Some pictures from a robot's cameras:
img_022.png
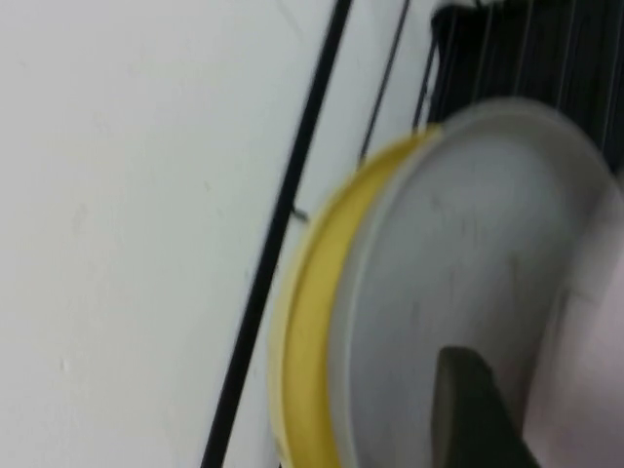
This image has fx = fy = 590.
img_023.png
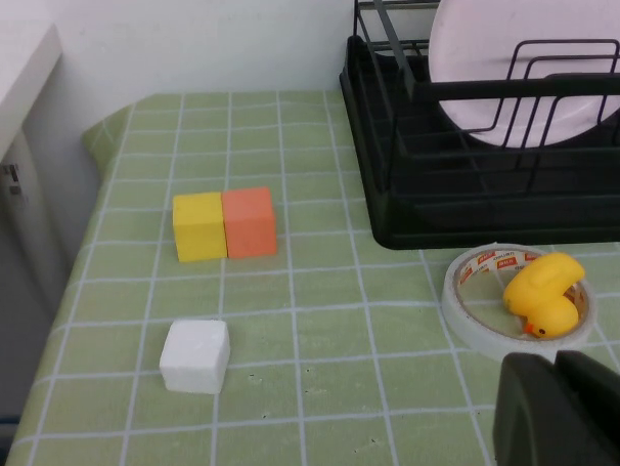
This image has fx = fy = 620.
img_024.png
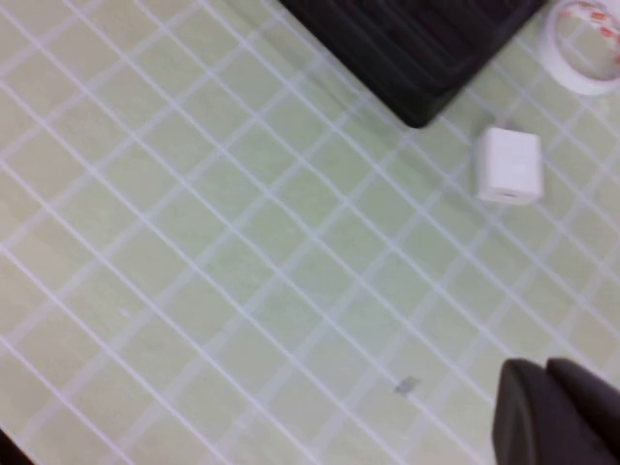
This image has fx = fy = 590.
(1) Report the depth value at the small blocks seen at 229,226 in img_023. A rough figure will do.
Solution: approx. 44 centimeters
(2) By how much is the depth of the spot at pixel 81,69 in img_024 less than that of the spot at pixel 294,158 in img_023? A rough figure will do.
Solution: 13 centimeters
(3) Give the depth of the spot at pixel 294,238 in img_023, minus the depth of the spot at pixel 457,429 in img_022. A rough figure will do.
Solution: 40 centimeters
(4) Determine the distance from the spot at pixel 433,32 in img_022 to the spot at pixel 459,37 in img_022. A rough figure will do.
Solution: approx. 2 centimeters
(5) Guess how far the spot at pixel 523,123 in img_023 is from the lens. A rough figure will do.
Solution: approx. 54 centimeters
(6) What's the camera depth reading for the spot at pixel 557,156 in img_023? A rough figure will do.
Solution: approx. 52 centimeters
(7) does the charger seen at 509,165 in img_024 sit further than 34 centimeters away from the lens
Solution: yes
